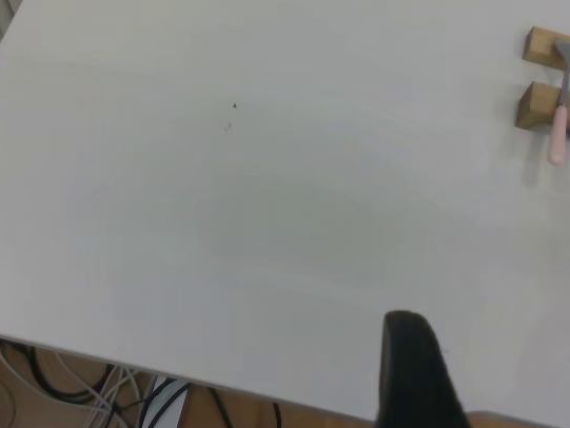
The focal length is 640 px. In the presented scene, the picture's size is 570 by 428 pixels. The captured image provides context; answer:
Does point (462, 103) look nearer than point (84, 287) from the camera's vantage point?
No

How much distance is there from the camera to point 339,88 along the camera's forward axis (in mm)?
595

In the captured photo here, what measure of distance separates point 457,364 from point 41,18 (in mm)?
483

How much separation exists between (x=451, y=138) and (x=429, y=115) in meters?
0.030

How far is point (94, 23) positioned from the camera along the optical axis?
61.4 centimetres

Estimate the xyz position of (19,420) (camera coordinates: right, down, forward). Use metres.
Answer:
(-0.535, 0.416, 1.317)

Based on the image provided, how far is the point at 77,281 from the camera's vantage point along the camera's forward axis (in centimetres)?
49.5

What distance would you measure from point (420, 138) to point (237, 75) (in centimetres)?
17.7

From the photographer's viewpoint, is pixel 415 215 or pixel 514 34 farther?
pixel 514 34

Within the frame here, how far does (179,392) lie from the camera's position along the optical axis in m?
1.296

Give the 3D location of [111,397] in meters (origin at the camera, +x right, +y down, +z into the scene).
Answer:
(-0.355, 0.376, 1.329)

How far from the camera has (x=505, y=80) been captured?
0.611 meters

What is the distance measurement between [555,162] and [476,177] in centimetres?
6.3

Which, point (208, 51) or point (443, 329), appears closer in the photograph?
point (443, 329)

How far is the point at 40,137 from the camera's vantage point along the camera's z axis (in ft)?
1.813

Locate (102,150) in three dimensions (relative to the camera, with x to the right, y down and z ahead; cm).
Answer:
(-15.5, -5.4, 55.0)

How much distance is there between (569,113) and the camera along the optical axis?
1.872 ft

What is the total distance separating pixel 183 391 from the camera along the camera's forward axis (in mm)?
1304

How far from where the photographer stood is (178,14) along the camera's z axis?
62.5cm

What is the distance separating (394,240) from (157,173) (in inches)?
8.08

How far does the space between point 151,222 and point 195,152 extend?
0.248 feet
